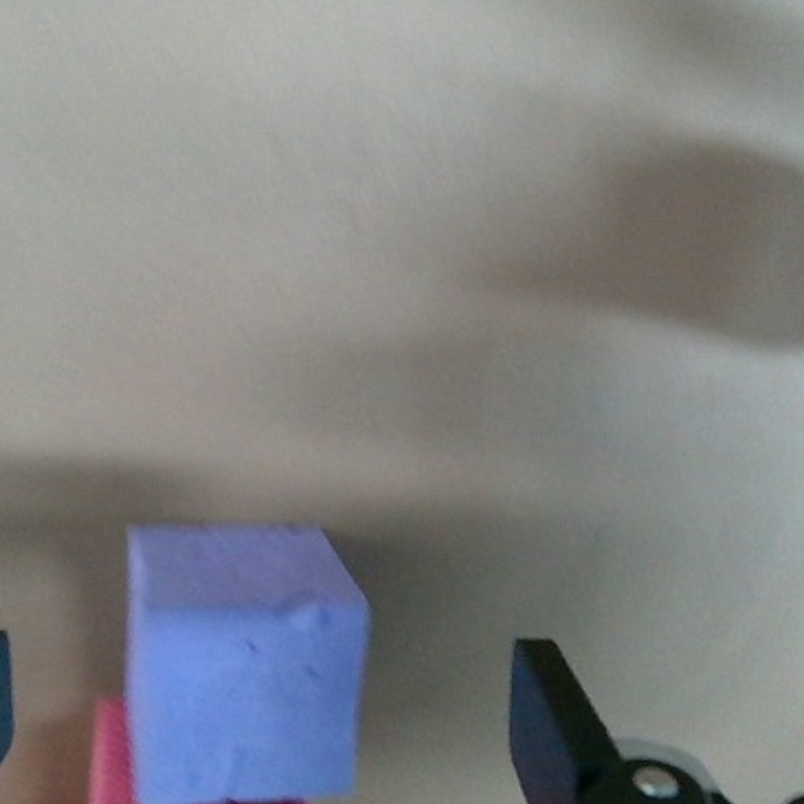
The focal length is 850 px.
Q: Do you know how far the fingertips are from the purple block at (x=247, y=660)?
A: 4.7 cm
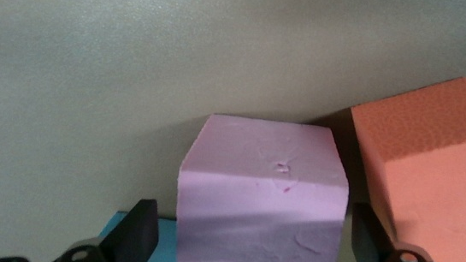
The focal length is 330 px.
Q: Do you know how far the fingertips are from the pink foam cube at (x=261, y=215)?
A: 4.3 cm
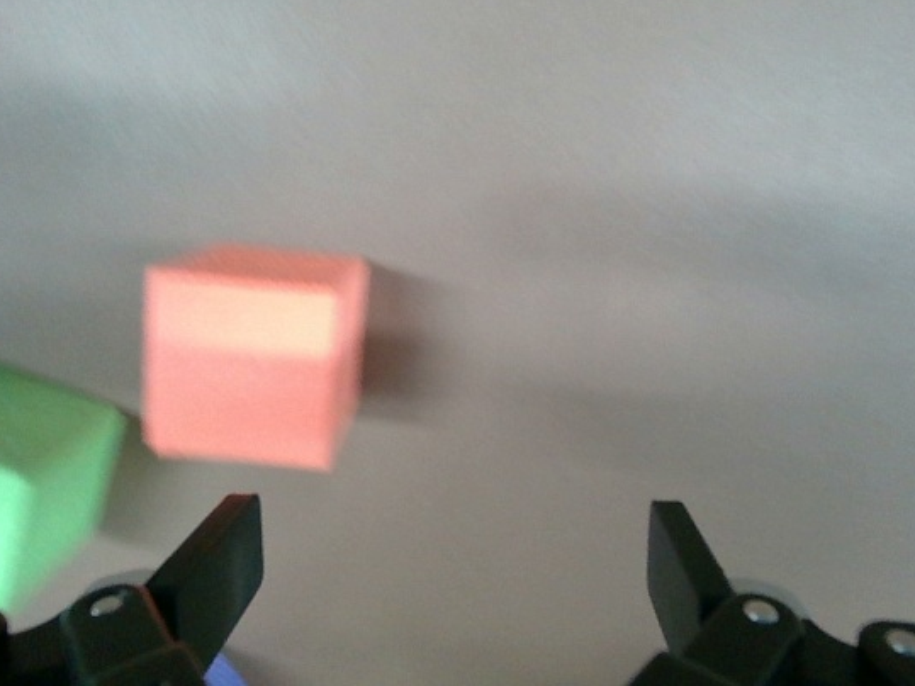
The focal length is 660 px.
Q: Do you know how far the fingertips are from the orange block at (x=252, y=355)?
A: 9.4 cm
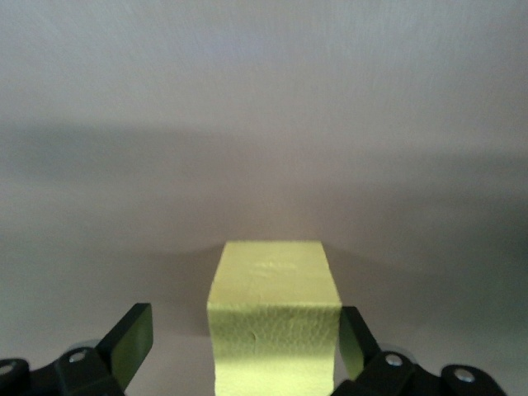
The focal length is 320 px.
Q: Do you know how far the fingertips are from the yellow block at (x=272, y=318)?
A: 3.1 cm
